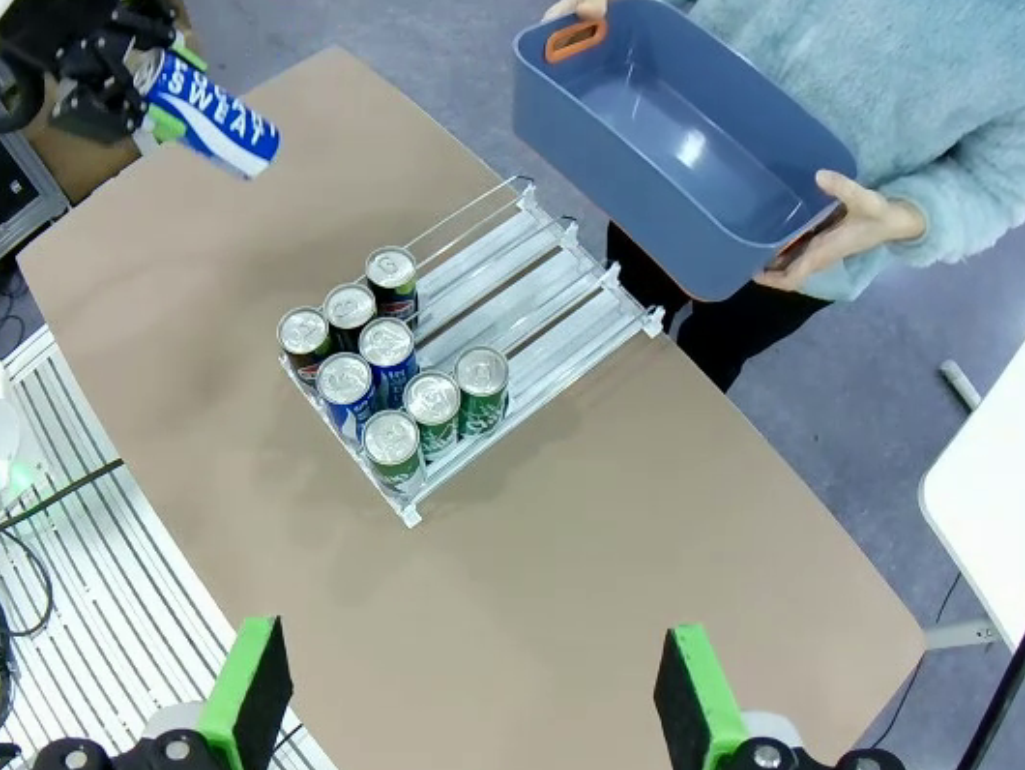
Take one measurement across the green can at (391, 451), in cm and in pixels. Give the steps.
Real size ≈ 4.6 cm
Edges: (366, 455), (418, 448)
Size in the image = √((418 - 366)² + (455 - 448)²) = 52 px
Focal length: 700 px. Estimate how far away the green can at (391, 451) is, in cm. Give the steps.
Distance from the camera = focal length · real size / size in the image = 700 · 4.6 / 52 = 61.9 cm
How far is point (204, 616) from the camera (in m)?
0.832
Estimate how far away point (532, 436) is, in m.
0.763
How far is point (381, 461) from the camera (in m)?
0.610
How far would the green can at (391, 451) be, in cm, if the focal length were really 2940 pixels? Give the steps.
Distance from the camera = focal length · real size / size in the image = 2940 · 4.6 / 52 = 260.1 cm
